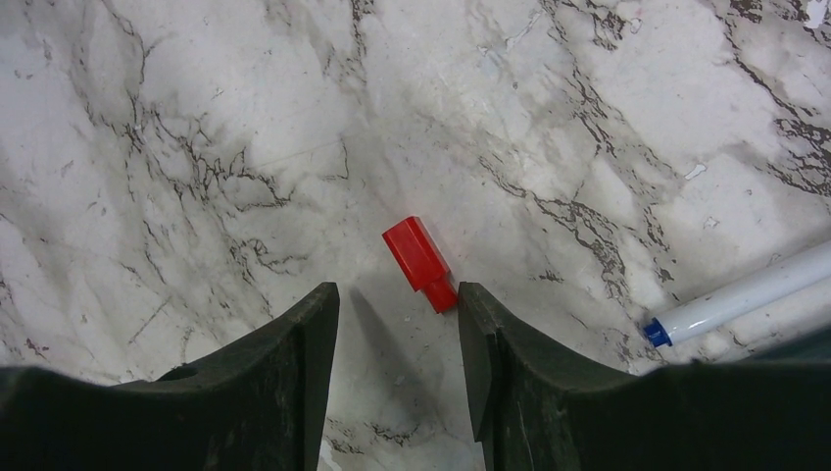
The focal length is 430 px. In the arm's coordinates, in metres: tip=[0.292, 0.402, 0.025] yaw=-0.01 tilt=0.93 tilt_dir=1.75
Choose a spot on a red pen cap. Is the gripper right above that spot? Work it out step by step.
Red pen cap: at (422, 264)
Going straight down, the gripper lands at: (405, 288)
Offset right in the image ≈ 0.008 m
Offset up in the image ≈ 0.009 m
Image right, in the arm's axes = (cos(yaw), sin(yaw)) = (cos(-0.01), sin(-0.01)) = (1.000, -0.010)
Image up, in the arm's axes = (-sin(yaw), cos(yaw)) = (0.010, 1.000)
Move = offset right × image right + offset up × image up = 0.008 × (1.000, -0.010) + 0.009 × (0.010, 1.000) = (0.008, 0.009) m
Target = tip + move = (0.292, 0.402) + (0.008, 0.009) = (0.300, 0.411) m
Length of the move = √(0.008² + 0.009²) = 0.012 m
Lined up (within 0.02 m)? 0.012 < 0.02, so yes
